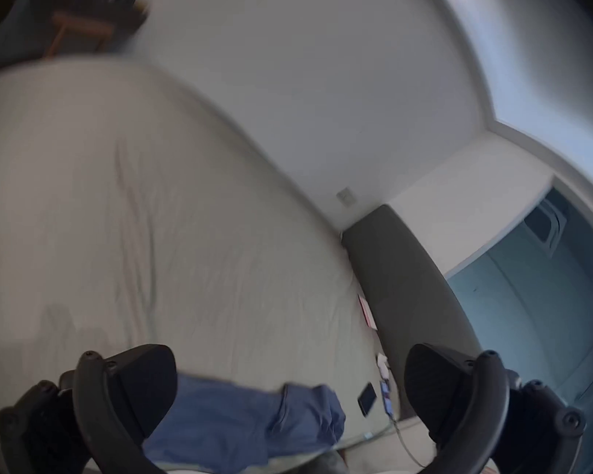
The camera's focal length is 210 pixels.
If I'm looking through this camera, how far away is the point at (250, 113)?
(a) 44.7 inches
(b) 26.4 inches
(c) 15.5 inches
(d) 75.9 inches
(a)
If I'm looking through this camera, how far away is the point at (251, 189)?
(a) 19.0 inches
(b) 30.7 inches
(b)
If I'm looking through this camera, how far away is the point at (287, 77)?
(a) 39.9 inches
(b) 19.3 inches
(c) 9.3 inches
(a)
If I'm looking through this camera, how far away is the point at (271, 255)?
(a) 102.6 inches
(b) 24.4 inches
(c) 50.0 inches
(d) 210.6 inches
(b)
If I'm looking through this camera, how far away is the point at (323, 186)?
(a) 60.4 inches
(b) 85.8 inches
(a)
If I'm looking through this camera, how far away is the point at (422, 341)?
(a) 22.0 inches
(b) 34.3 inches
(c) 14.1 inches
(b)
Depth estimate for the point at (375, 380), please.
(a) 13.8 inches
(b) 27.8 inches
(b)
